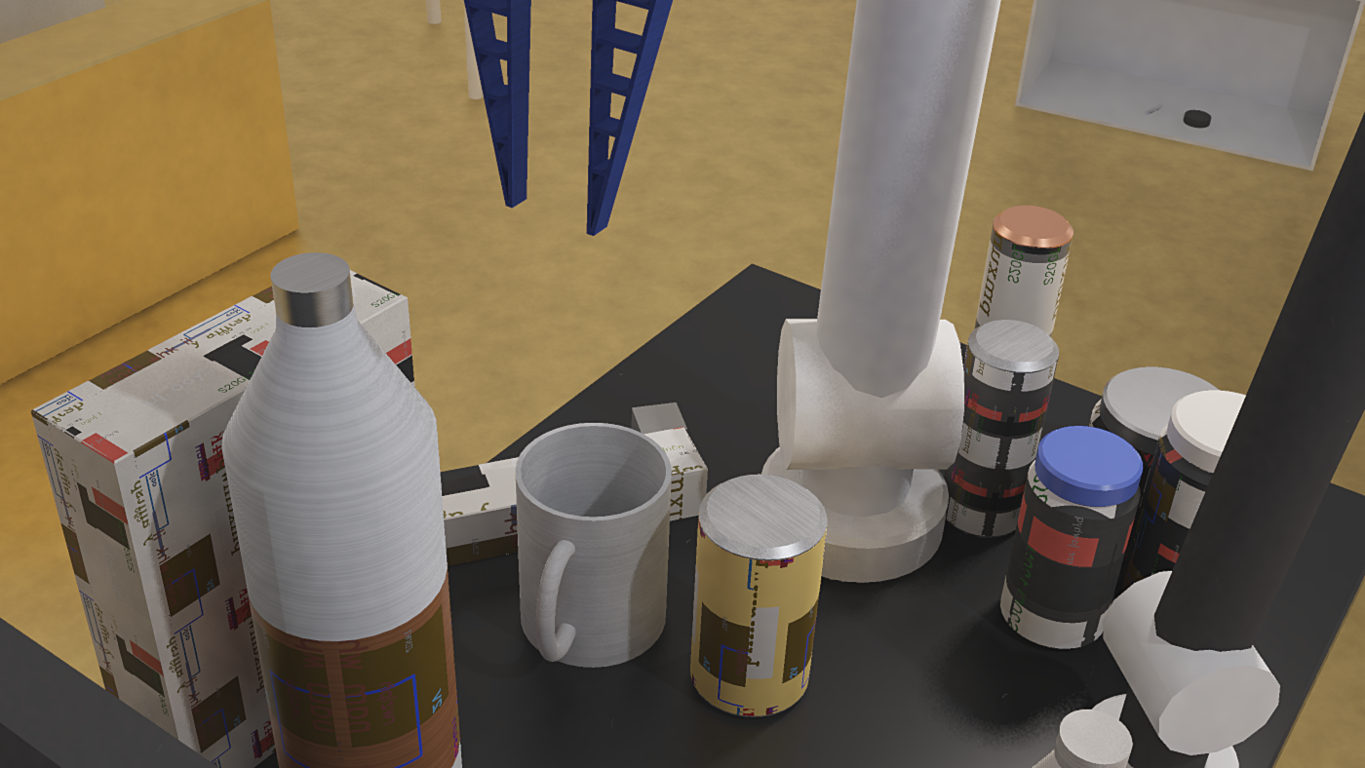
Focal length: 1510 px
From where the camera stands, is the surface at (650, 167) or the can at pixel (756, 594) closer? the can at pixel (756, 594)
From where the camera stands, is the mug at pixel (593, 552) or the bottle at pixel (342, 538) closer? the bottle
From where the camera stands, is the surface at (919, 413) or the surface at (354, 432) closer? the surface at (354, 432)
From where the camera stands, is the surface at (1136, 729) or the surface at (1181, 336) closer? the surface at (1136, 729)
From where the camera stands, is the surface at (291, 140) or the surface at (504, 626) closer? the surface at (504, 626)
